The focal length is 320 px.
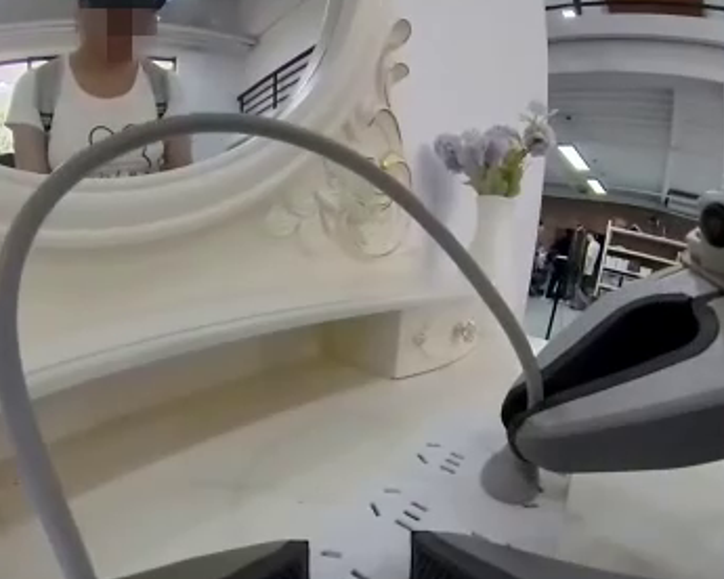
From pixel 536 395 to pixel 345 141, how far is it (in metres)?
0.329

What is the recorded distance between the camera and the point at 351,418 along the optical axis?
23.5cm

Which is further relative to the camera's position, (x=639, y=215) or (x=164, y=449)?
(x=639, y=215)

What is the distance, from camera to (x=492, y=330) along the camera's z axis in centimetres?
44.7

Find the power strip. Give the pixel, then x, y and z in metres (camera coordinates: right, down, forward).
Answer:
(395,508), at (0.018, 0.114, 0.138)

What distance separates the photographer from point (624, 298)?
0.408 feet

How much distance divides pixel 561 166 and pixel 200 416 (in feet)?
19.145

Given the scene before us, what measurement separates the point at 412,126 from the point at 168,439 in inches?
18.91

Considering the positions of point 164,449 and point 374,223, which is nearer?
point 164,449

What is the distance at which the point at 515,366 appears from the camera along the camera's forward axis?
1.178 ft

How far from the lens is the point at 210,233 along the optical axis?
0.871 ft

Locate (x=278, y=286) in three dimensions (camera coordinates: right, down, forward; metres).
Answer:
(-0.085, -0.005, 0.319)

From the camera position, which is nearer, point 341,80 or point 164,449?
point 164,449

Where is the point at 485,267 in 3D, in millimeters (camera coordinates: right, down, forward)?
(176, -36, 446)

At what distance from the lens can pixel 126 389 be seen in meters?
0.218

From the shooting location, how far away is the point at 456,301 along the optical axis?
1.078 ft

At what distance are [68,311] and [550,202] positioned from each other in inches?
242.34

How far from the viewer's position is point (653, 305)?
0.363 ft
